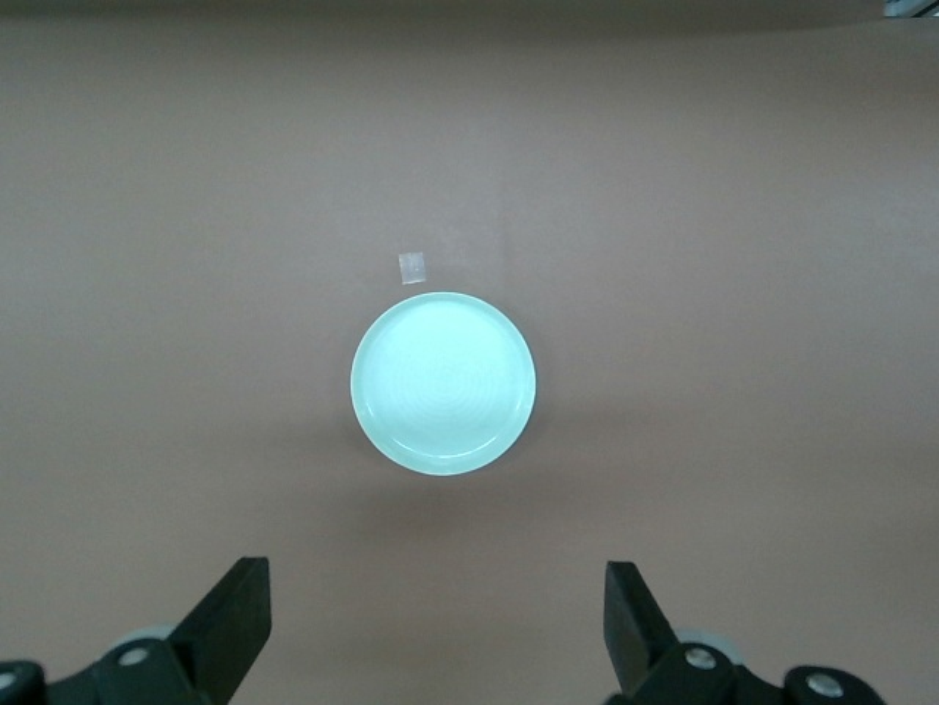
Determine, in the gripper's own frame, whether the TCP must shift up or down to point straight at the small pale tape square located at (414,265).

up

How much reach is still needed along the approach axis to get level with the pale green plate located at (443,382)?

16.6 inches

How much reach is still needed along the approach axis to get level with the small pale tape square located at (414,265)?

16.6 inches

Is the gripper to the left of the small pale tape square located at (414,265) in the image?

nope

